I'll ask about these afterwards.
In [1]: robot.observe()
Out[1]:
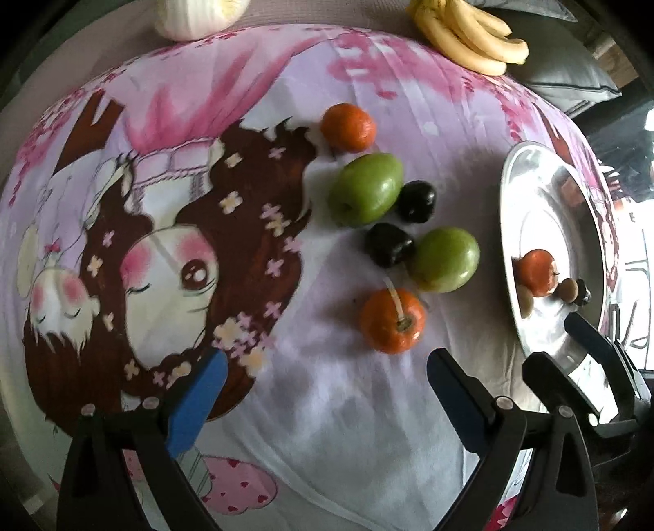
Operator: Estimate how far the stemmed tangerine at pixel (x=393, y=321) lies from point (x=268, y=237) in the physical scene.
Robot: The distance from point (x=268, y=237) to the stemmed tangerine at pixel (x=393, y=321) is 9.7 cm.
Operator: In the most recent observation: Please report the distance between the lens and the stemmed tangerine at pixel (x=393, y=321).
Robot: The image puts the stemmed tangerine at pixel (x=393, y=321) at a depth of 14.6 cm.
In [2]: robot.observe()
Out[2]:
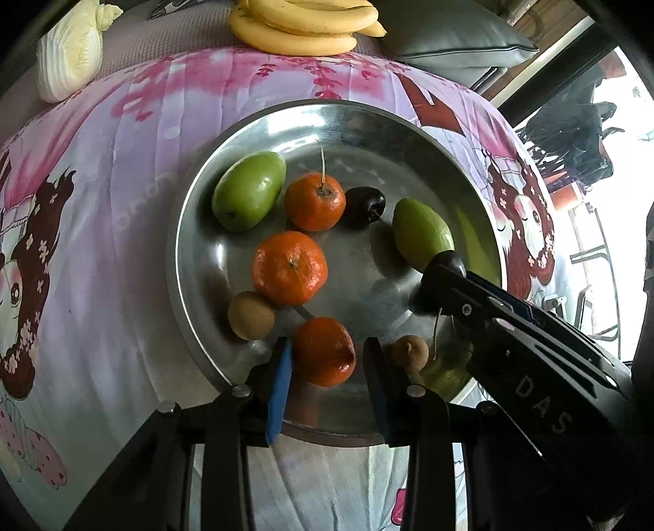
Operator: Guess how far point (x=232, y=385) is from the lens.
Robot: Point (x=232, y=385) lies at roughly 10.5 cm from the camera.
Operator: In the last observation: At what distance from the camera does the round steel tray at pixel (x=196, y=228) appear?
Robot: The round steel tray at pixel (x=196, y=228) sits 13.4 cm from the camera.
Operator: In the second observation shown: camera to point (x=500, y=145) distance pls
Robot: The z-distance from the camera to point (x=500, y=145) is 28.0 cm.
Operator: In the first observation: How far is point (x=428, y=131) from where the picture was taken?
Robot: Looking through the camera, point (x=428, y=131) is about 19.5 cm away.
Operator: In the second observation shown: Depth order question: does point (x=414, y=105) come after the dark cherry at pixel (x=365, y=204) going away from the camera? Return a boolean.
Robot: true
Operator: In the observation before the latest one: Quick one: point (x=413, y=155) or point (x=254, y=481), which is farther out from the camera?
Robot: Of point (x=254, y=481) and point (x=413, y=155), the more distant from the viewpoint is point (x=413, y=155).
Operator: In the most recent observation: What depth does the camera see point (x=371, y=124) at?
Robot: Point (x=371, y=124) is at a depth of 17.2 cm.
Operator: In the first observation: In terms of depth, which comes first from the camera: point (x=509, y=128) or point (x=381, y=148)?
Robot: Of point (x=509, y=128) and point (x=381, y=148), nearest the camera position is point (x=381, y=148).
